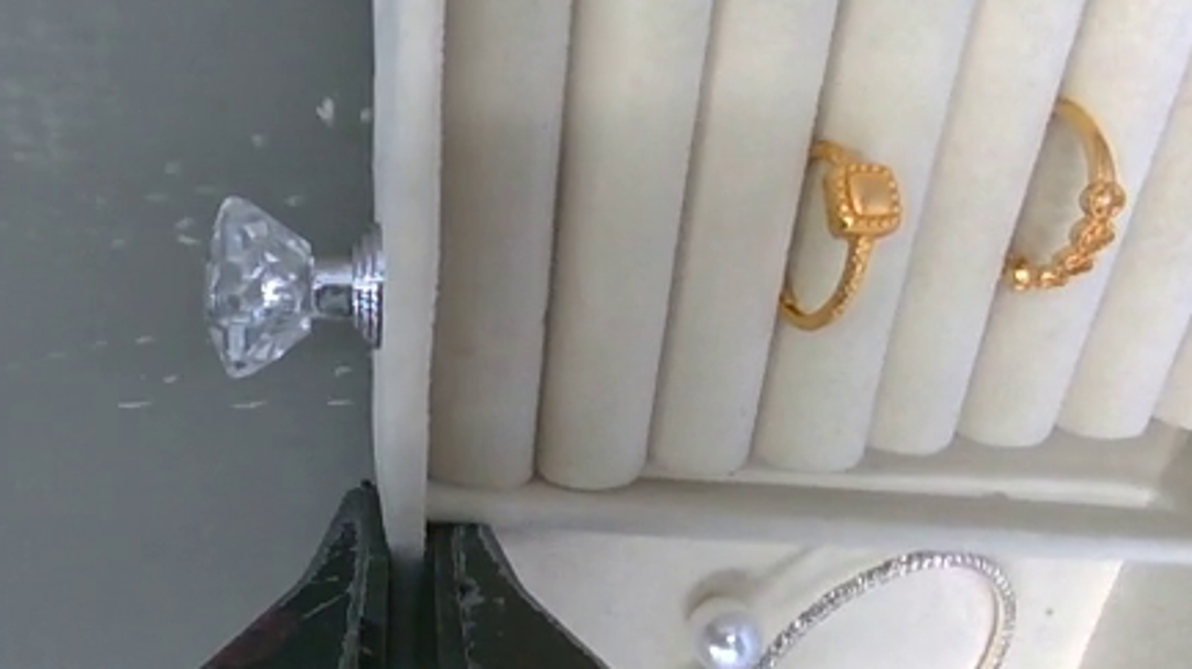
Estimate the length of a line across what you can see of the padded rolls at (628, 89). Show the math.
Actual span ≈ 1.8 cm
Opposite edges: (570, 83), (698, 97)
Apparent span = √((698 - 570)² + (97 - 83)²) = 129 px
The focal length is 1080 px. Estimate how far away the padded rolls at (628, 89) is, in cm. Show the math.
Depth = focal length · actual span / apparent span = 1080 · 1.8 / 129 = 15.1 cm
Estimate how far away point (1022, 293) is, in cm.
16.7
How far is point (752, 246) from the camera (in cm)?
15.7
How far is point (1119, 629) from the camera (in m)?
0.21
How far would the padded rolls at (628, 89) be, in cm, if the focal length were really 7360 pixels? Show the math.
Depth = focal length · actual span / apparent span = 7360 · 1.8 / 129 = 102.7 cm
